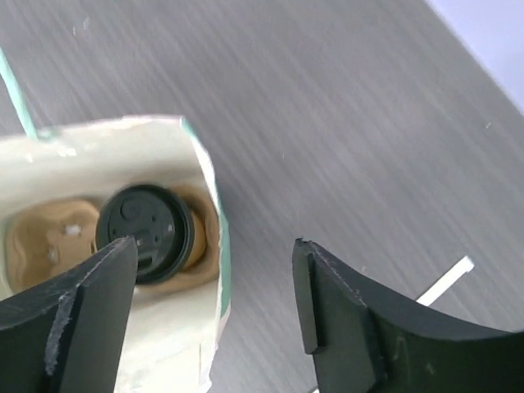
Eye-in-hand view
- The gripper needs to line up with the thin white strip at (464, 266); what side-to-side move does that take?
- 10.6 in to the right
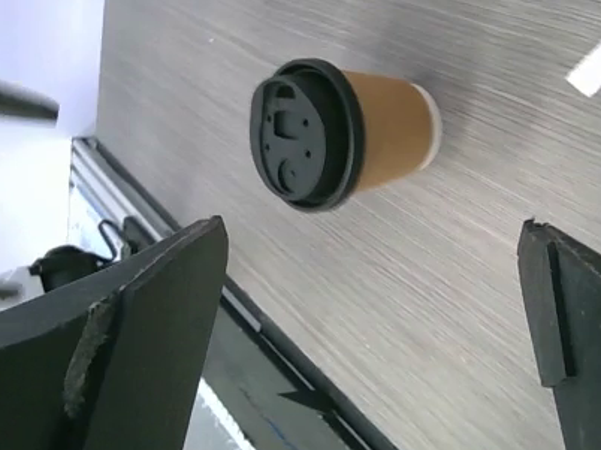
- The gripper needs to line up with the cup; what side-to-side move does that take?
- 0.9 in to the left
